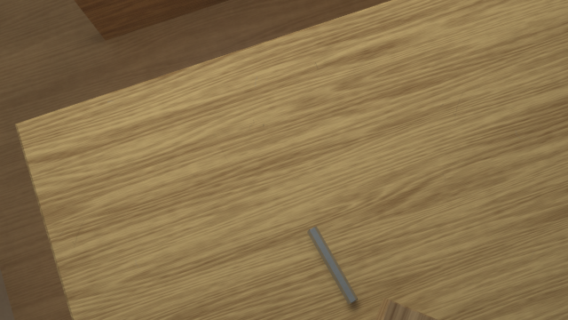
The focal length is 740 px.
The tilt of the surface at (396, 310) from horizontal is 0 deg.
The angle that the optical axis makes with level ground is 82 deg.
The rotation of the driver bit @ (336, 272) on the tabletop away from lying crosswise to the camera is 60 deg.
